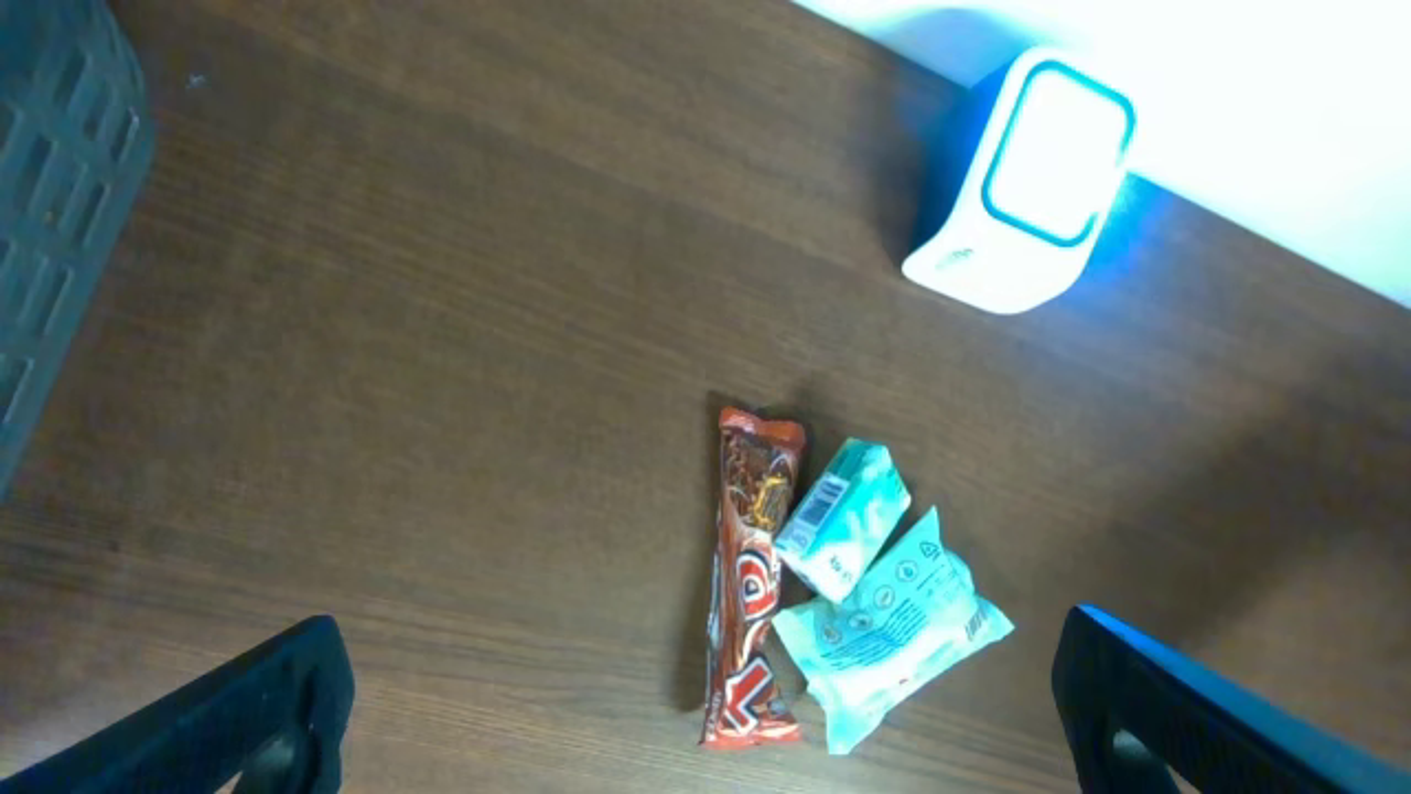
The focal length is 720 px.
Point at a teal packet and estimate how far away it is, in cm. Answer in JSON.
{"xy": [874, 642], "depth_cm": 37.4}
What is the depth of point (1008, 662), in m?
0.439
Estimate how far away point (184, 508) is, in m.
0.319
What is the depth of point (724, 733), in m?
0.356
